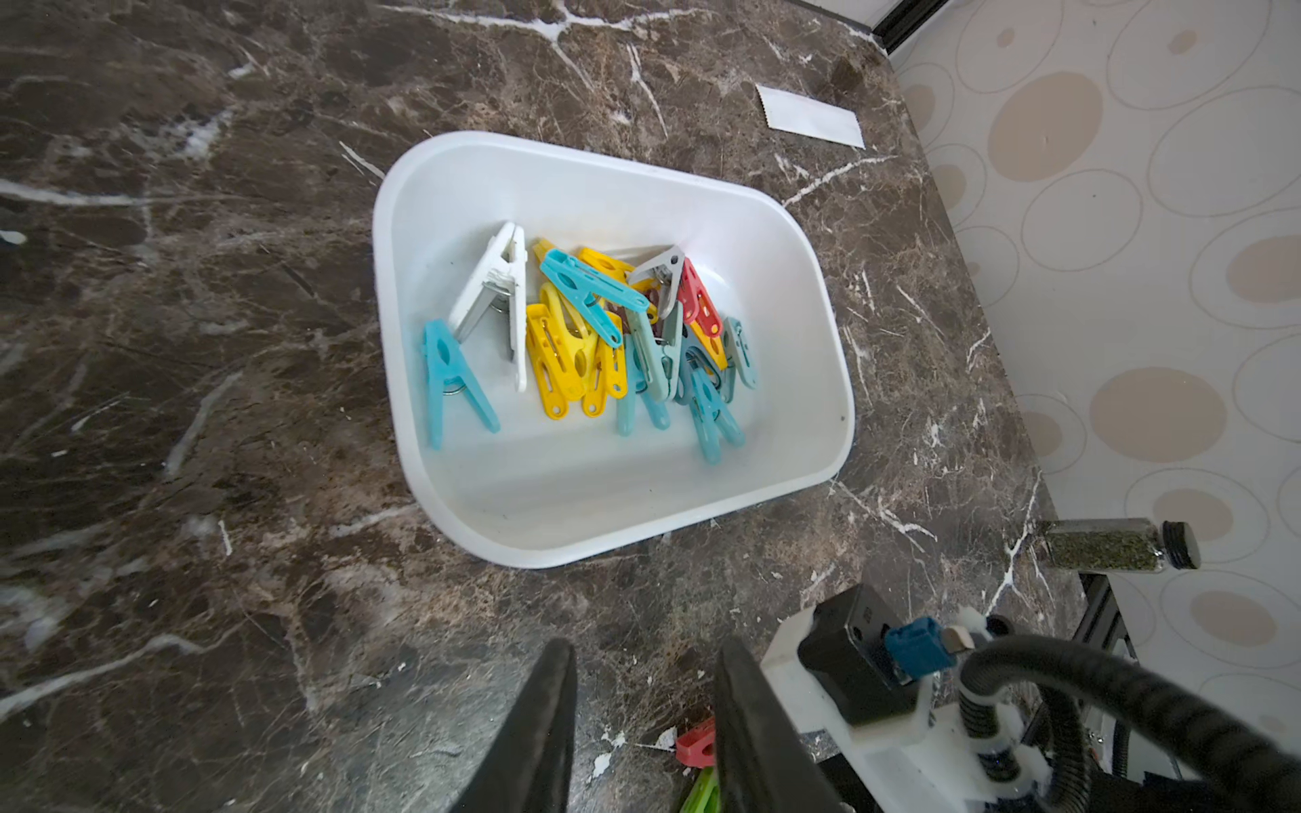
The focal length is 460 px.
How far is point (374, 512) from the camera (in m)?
0.193
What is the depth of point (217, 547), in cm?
16.6
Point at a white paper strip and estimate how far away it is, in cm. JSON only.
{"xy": [797, 114], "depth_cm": 43.2}
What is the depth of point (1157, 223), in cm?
48.8
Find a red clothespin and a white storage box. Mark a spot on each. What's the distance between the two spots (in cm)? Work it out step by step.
Red clothespin: at (698, 740), depth ~ 23.4 cm
White storage box: at (549, 492), depth ~ 23.0 cm
Gap in the image plane ~ 14.2 cm
Depth gap = 23.4 - 23.0 = 0.4 cm
Distance = sqrt(gap in the image plane**2 + depth gap**2) = sqrt(14.2**2 + 0.4**2) = 14.2 cm
